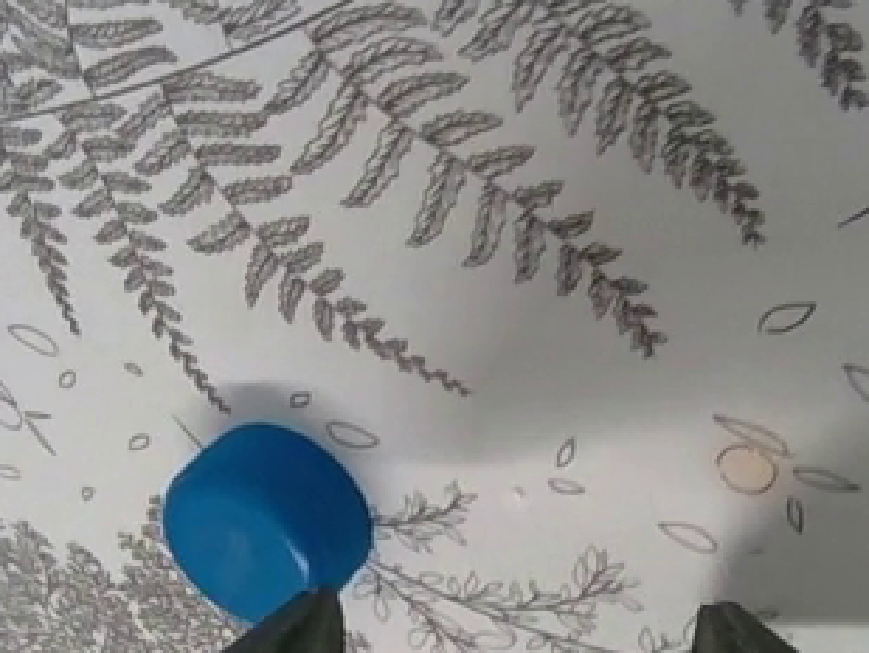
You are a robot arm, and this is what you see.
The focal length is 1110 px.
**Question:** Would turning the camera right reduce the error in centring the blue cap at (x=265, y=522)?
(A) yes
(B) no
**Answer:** B

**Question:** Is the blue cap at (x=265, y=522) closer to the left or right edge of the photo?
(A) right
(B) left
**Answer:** B

